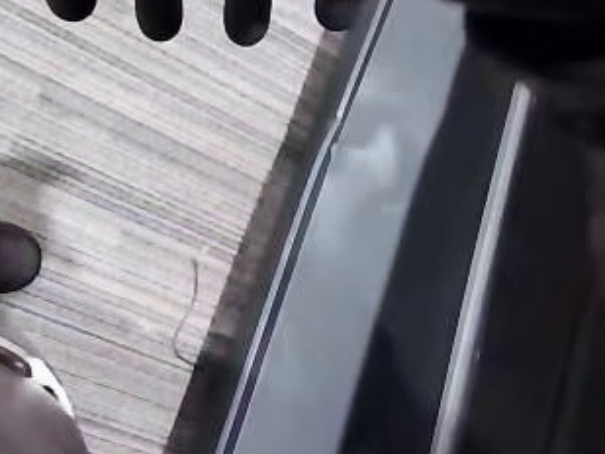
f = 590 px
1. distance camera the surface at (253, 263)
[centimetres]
64.7cm
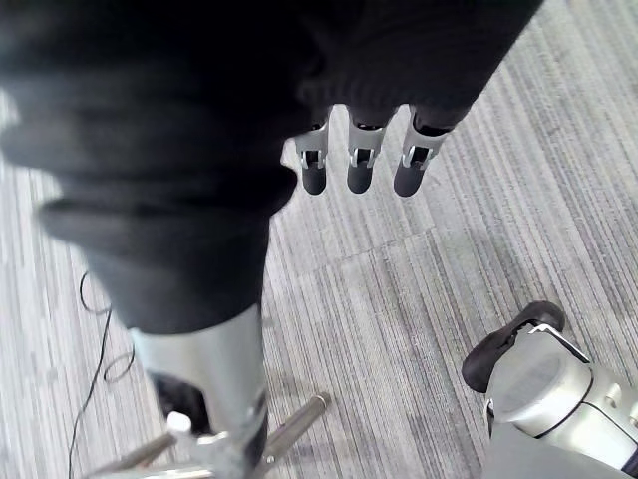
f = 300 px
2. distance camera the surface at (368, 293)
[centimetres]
61.7cm
